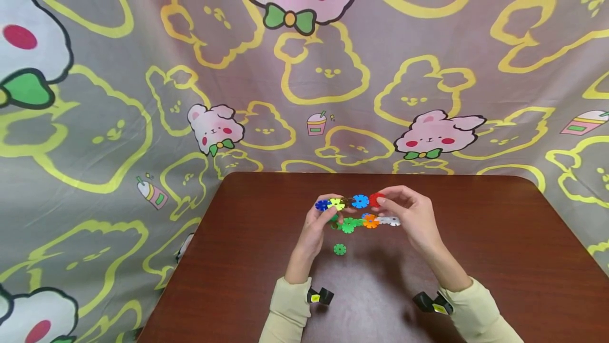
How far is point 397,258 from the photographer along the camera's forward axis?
561 mm

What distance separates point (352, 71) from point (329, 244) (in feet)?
1.553

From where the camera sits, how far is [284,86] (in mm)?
520

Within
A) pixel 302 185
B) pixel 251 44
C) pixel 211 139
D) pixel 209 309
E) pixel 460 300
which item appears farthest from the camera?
pixel 302 185

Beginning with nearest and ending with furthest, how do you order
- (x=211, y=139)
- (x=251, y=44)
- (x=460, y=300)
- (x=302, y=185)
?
(x=460, y=300) → (x=251, y=44) → (x=211, y=139) → (x=302, y=185)

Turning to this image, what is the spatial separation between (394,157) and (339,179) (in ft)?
0.688

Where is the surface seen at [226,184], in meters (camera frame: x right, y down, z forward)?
(-0.287, 0.054, 0.821)

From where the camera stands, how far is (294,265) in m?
0.422

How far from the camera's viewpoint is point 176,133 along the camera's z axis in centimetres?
53.4

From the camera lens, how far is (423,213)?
360mm

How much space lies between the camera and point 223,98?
0.598 m

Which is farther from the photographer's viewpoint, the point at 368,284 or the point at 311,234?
the point at 368,284

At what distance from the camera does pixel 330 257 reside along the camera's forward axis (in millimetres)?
580

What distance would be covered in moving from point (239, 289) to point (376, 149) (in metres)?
0.550

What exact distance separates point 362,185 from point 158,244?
62.2 cm

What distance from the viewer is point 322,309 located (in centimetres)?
48.9

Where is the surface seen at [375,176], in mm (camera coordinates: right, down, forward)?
(247, 20, 785)

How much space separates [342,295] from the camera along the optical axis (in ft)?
1.673

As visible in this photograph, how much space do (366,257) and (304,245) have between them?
0.792 ft

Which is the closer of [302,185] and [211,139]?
[211,139]

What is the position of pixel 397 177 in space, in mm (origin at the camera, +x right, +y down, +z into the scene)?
(319, 24, 770)

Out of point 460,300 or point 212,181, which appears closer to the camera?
point 460,300

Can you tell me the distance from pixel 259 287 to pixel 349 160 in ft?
1.552
